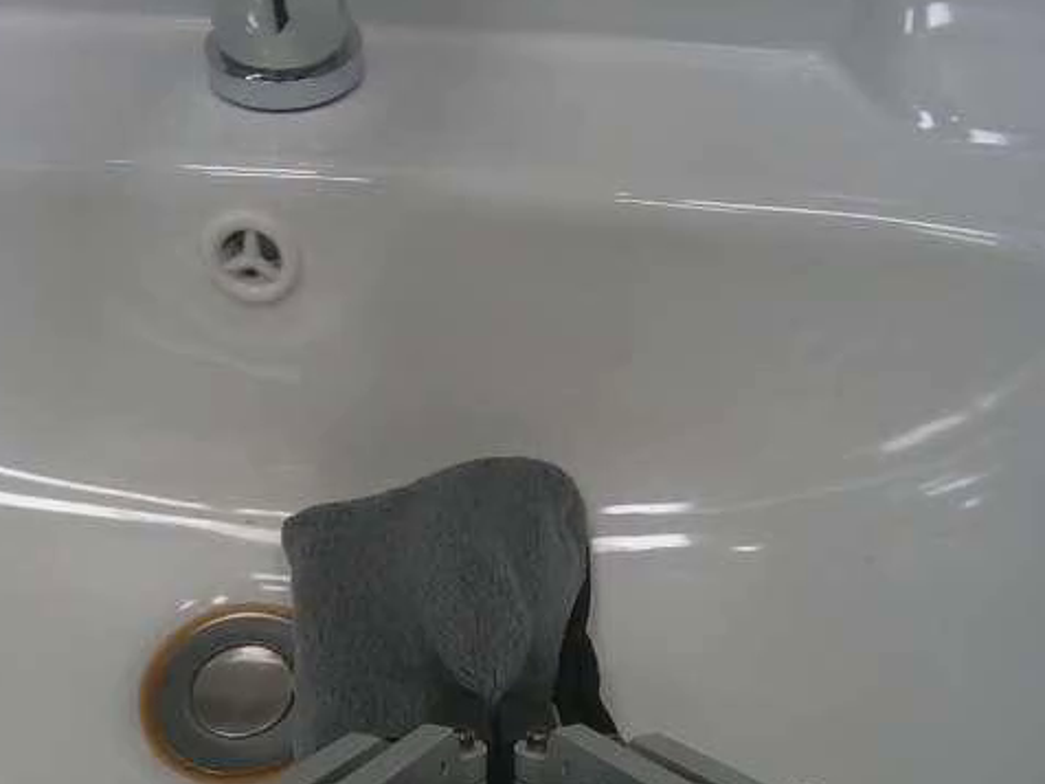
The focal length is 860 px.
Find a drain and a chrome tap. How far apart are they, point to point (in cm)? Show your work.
Drain: pixel (253, 260), depth ≈ 25.1 cm
Chrome tap: pixel (284, 40), depth ≈ 25.2 cm
Gap across the image ≈ 6.7 cm
Depth gap = 25.2 - 25.1 = 0.1 cm
Total distance = √(gap across the image² + depth gap²) = √(6.7² + 0.1²) = 6.7 cm
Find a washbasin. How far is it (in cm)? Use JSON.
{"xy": [830, 348], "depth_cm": 24.5}
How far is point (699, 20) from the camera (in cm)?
27.8
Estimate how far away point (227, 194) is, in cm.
24.4
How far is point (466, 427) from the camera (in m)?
0.28
